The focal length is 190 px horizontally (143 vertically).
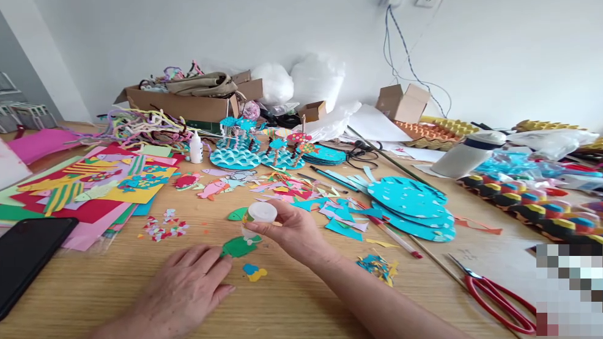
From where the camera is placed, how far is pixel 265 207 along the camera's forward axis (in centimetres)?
22.8

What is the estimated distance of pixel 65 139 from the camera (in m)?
0.373

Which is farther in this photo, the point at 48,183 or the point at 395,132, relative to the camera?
the point at 395,132

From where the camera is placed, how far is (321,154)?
2.150ft

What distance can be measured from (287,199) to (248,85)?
27.83 inches

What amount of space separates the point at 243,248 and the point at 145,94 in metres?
0.625

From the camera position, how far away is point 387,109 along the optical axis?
3.849 ft

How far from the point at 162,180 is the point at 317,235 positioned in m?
0.322

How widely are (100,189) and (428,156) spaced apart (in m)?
1.089

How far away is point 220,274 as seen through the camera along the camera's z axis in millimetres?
204

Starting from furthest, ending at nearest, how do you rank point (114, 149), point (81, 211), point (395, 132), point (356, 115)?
point (356, 115), point (395, 132), point (114, 149), point (81, 211)

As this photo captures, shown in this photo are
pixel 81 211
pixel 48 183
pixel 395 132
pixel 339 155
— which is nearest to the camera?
pixel 81 211

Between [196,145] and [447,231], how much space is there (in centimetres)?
57.8

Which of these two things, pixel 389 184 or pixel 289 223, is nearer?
pixel 289 223

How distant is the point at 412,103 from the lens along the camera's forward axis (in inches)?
47.43

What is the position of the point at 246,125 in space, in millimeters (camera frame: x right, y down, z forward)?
(-179, -192, 609)

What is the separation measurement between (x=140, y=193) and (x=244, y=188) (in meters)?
0.213

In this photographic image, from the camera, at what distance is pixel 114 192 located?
272mm

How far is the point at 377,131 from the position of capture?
1.049 m

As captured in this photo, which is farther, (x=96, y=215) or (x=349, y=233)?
(x=349, y=233)

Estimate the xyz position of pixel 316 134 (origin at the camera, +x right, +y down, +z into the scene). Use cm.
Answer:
(4.7, -16.6, 75.2)

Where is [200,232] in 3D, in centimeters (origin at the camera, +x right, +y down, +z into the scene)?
(-16.1, 13.7, 27.7)

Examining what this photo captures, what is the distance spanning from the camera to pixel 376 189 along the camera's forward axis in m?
0.536
